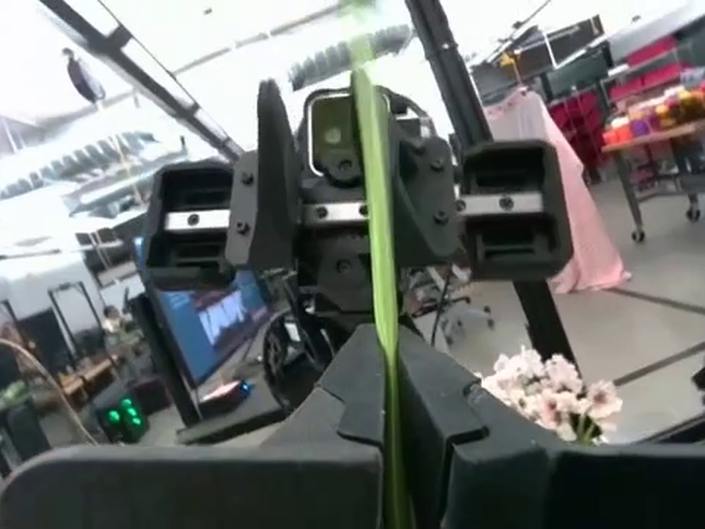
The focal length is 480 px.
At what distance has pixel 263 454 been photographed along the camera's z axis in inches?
1.39

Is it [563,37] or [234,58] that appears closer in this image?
[234,58]

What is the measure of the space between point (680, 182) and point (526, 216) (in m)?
5.509

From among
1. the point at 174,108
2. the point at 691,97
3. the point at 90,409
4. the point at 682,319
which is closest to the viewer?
the point at 174,108

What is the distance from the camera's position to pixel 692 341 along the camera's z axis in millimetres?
2849

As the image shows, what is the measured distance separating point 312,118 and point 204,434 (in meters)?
1.305

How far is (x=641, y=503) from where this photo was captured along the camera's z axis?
1.38 inches

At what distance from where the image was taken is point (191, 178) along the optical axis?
0.701ft

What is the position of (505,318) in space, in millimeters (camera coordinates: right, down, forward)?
(1392, 488, 4341)

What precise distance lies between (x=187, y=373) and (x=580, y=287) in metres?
3.938

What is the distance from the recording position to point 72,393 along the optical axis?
4274 mm

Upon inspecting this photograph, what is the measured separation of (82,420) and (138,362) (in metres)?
0.699

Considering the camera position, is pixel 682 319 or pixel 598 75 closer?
pixel 682 319

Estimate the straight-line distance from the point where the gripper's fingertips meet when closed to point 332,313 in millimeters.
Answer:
108

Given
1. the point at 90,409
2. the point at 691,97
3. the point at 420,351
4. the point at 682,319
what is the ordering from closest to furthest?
the point at 420,351, the point at 682,319, the point at 691,97, the point at 90,409

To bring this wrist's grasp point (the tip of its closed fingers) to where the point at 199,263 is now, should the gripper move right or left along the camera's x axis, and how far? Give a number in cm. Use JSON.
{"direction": "left", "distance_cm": 7.8}

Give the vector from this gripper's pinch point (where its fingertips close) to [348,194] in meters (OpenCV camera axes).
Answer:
(-0.010, -0.052, 0.110)

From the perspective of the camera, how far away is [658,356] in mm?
2831

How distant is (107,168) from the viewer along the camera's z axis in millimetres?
4375

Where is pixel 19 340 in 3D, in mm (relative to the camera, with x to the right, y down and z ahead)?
(-2929, 666, 4098)

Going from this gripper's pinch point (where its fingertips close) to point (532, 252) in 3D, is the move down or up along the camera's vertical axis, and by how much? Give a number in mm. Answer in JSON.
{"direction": "up", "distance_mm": 25}

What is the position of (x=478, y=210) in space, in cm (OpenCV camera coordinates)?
(5.3, -2.3, 20.2)

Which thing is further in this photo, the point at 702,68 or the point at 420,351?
the point at 702,68

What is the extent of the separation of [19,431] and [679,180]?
6436 millimetres

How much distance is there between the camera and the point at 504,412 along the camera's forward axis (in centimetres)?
6.6

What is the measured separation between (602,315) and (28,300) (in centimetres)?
488.9

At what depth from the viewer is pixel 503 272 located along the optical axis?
0.669 feet
